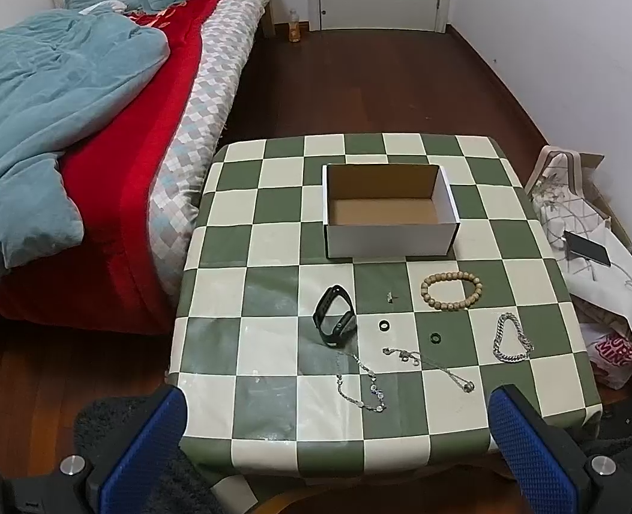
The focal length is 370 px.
I'm wondering how far the green-and-cream checked table at pixel [267, 406] is from the tiny stud at pixel [390, 296].
Answer: 20.8 centimeters
how far past the green-and-cream checked table at pixel [267, 406] is the empty white cardboard box at pixel [388, 211], depth-wise
Answer: 16.1 centimeters
the depth at the spot at pixel [72, 427]?
Answer: 77.8 centimeters
